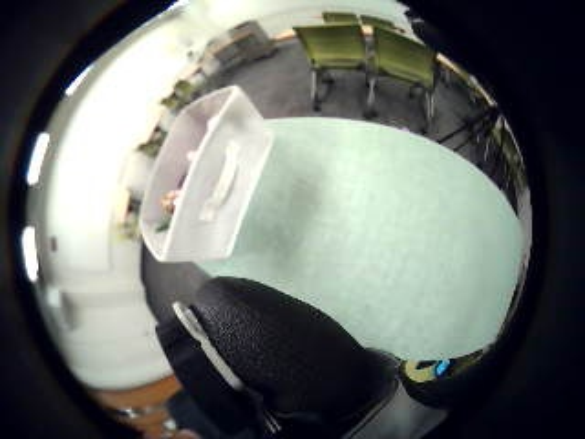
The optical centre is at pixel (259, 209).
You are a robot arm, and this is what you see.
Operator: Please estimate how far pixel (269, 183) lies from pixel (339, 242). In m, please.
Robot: approximately 0.193m
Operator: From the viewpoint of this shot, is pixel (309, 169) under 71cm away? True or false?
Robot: true
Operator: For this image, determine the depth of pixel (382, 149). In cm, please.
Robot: approximately 22.2cm
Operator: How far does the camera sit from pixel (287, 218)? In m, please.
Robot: approximately 0.291m
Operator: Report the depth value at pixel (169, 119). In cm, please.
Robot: approximately 209.3cm
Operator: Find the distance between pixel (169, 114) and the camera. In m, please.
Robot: approximately 2.051m
